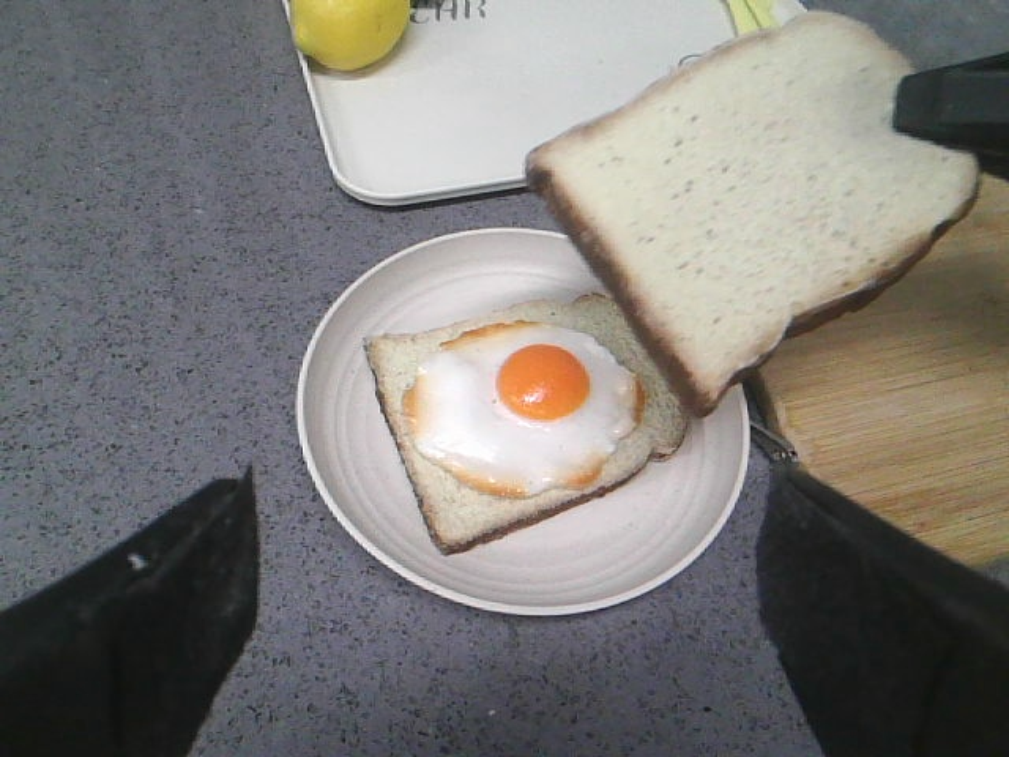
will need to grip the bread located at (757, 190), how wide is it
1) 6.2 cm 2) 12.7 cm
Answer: 2)
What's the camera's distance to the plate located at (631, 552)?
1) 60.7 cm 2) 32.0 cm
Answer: 2)
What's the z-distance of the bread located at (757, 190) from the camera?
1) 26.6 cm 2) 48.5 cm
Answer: 1)
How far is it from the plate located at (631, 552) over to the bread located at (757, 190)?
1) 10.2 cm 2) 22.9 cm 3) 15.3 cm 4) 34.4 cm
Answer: 3)
